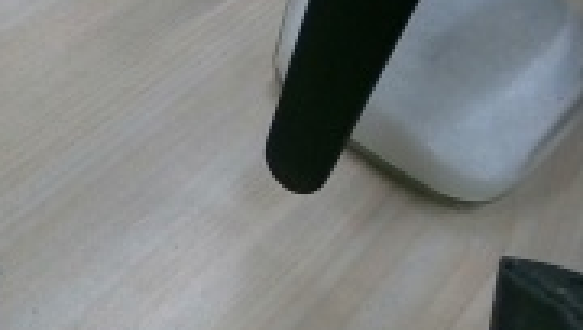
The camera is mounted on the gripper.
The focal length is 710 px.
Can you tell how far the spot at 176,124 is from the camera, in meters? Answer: About 0.184 m from the camera.
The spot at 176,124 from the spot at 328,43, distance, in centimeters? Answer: They're about 6.6 cm apart.
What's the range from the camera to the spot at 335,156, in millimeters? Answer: Depth: 144 mm.
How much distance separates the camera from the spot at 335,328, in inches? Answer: 6.1 in.
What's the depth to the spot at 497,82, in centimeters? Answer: The camera is 15.7 cm from the spot at 497,82.
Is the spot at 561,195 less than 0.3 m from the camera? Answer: Yep.
